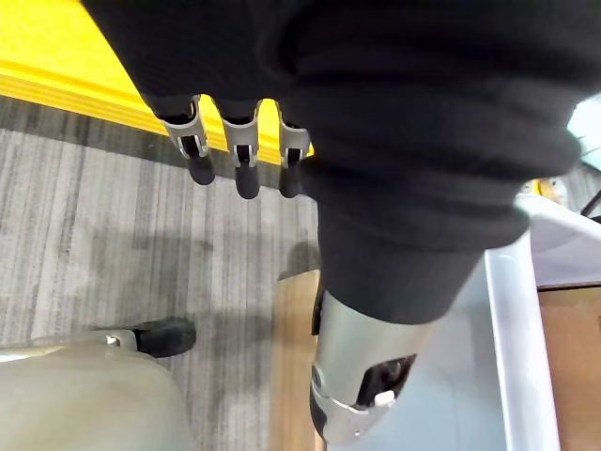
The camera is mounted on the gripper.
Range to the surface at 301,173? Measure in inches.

2.7 inches

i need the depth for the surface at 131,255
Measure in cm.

63.0 centimetres

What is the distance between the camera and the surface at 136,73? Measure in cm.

6.5 centimetres

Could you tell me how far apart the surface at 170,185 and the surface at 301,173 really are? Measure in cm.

71.7 centimetres

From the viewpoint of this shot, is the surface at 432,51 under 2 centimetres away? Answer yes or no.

no

